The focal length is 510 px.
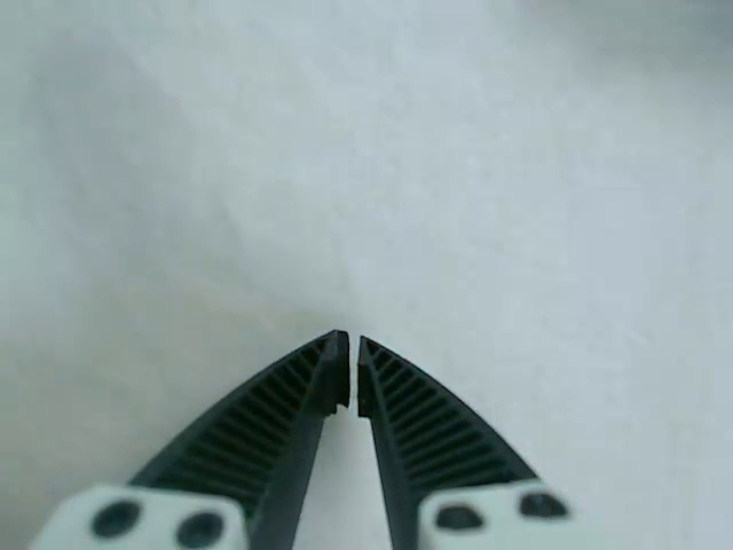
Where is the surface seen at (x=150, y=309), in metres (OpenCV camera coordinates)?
(-0.060, 0.009, 0.137)

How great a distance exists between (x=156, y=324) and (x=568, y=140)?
12.1 cm

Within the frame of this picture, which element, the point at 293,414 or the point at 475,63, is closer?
the point at 293,414

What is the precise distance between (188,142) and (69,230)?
0.04 m

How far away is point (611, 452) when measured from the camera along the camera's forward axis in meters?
0.13

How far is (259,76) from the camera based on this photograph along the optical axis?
0.14 m

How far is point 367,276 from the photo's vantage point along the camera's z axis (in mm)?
137

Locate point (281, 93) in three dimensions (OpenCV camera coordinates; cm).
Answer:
(-2.7, -5.0, 14.2)

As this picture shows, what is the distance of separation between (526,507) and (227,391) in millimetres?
84

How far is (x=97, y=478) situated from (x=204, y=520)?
0.255 feet

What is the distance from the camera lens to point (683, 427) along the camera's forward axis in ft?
0.44

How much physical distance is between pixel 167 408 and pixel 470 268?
8.7 cm

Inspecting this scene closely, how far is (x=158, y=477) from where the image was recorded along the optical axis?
0.09 metres

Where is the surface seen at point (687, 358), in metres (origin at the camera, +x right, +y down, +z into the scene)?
(0.081, 0.022, 0.135)

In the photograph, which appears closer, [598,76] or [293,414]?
[293,414]

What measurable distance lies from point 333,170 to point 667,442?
113 millimetres

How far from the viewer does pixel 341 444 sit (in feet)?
0.44

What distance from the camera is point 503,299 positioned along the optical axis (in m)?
0.14

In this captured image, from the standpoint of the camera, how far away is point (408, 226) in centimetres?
13.8

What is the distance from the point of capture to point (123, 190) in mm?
140
